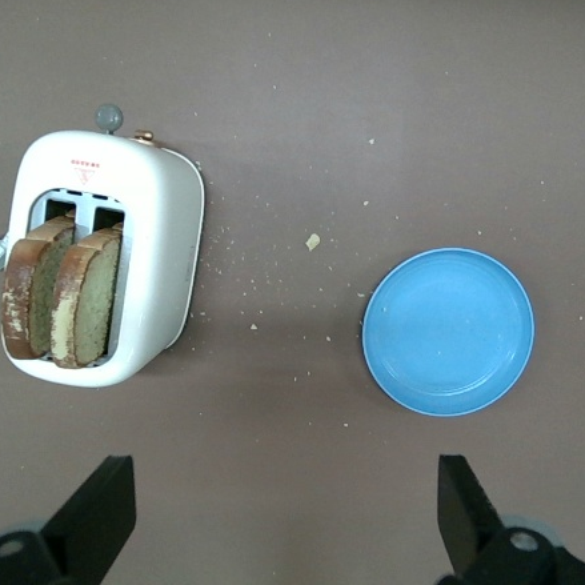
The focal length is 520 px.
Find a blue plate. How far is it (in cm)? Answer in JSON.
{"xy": [447, 321], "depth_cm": 60.9}
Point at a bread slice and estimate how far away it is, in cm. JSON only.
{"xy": [85, 279], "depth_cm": 38.5}
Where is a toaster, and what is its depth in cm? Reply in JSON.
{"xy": [107, 179], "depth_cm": 42.8}
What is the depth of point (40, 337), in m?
0.403
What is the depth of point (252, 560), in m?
0.650
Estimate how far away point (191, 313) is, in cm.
60.8
